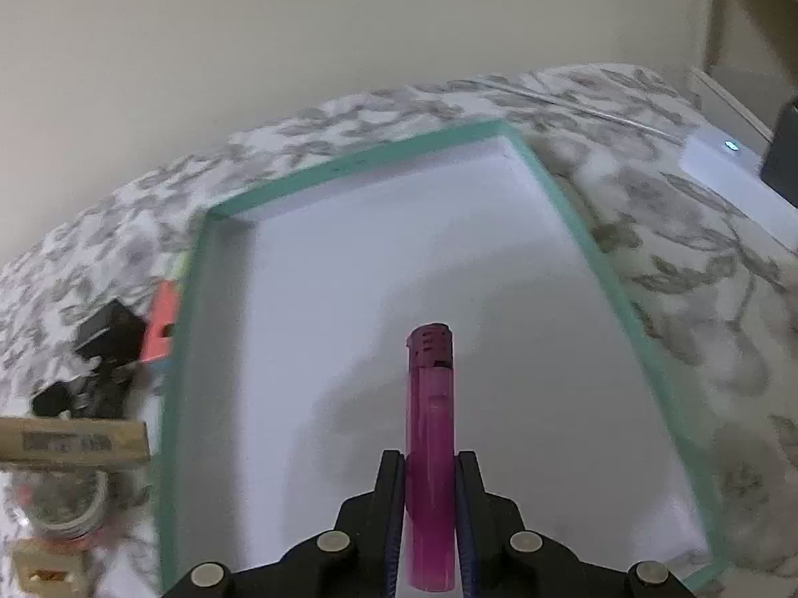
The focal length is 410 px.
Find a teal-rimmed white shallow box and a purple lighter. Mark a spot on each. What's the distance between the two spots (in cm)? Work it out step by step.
Teal-rimmed white shallow box: pixel (313, 273), depth: about 24.9 cm
Purple lighter: pixel (429, 431), depth: about 11.8 cm
Gap across the image: about 10.1 cm
Depth gap = 24.9 - 11.8 = 13.1 cm
Straight-line distance = sqrt(gap across the image^2 + depth gap^2) = sqrt(10.1^2 + 13.1^2) = 16.5 cm
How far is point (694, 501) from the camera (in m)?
0.13
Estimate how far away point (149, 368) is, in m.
0.24
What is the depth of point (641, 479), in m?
0.15
